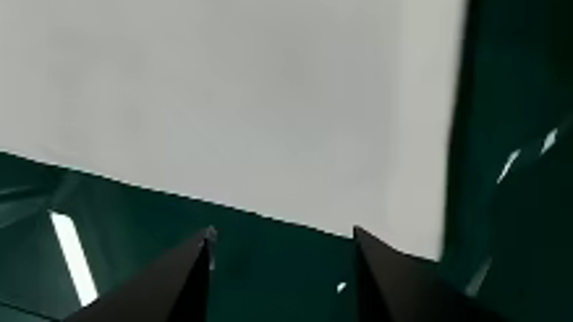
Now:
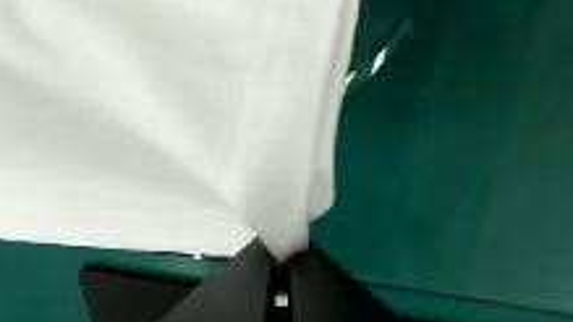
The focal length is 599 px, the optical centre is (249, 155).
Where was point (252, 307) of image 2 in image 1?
on the gripper
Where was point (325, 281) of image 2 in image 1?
on the gripper
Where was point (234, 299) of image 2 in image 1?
on the gripper
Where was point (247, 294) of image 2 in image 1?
on the gripper
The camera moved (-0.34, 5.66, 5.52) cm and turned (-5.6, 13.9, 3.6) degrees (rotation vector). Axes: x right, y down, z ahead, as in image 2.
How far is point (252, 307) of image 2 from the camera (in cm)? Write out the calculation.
In image 1: it moves with the camera, so can't triangulate
Depth ≈ 11.5 cm
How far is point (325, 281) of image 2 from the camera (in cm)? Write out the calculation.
In image 1: it moves with the camera, so can't triangulate
Depth ≈ 13.0 cm
